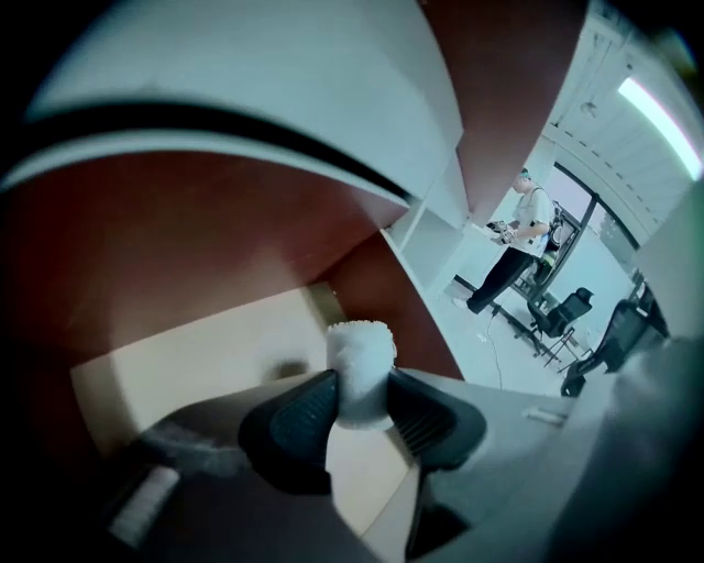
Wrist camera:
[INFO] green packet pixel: not in this picture
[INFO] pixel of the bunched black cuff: no bunched black cuff in view
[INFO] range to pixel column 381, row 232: 154 millimetres
